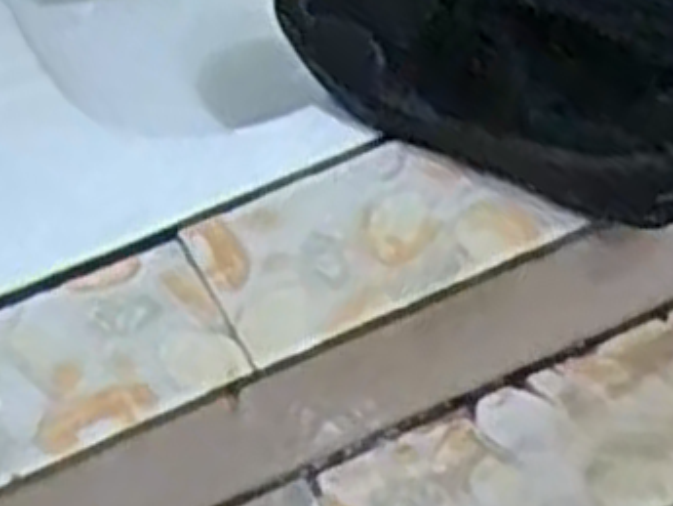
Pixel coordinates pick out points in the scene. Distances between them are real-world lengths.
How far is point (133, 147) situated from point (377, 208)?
231 millimetres

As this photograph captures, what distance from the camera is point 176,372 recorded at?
73.0 centimetres

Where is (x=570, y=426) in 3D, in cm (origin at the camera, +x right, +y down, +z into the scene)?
(12.1, 9.0, 82.0)

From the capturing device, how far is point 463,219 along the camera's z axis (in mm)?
774

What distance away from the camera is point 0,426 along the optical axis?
67.6 centimetres

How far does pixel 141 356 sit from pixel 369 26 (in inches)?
8.86

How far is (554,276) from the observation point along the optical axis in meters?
0.78

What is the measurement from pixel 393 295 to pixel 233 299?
7.8 centimetres

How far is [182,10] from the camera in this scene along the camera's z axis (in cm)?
110.4

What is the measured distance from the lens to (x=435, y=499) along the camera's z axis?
799 mm

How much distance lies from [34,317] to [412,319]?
184mm

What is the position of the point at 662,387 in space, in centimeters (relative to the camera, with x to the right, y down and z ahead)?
(17.1, 7.0, 83.2)

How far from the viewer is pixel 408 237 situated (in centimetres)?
75.9

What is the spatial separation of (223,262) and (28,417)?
0.13 meters

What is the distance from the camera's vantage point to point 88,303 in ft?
2.46

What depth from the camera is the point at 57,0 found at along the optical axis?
1133mm

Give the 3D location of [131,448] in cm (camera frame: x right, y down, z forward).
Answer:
(-9.6, 9.1, 72.2)
